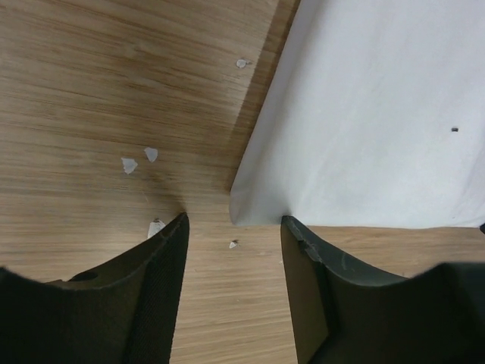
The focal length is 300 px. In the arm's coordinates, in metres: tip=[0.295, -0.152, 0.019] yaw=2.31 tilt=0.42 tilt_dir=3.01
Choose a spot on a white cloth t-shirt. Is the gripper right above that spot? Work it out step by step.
White cloth t-shirt: at (364, 114)
Going straight down, the gripper lands at: (236, 219)
Offset right in the picture ≈ 0.056 m
Offset up in the picture ≈ 0.051 m
Picture right, in the arm's axes = (cos(yaw), sin(yaw)) = (cos(2.31), sin(2.31)) = (-0.674, 0.739)
Picture up, in the arm's axes = (-sin(yaw), cos(yaw)) = (-0.739, -0.674)
Move = offset right × picture right + offset up × picture up = 0.056 × (-0.674, 0.739) + 0.051 × (-0.739, -0.674) = (-0.075, 0.007) m
New position = tip + move = (0.295, -0.152) + (-0.075, 0.007) = (0.220, -0.145) m
Length of the move = √((-0.075)² + 0.007²) = 0.075 m
Lined up (within 0.02 m)? 0.075 ≥ 0.02, so no
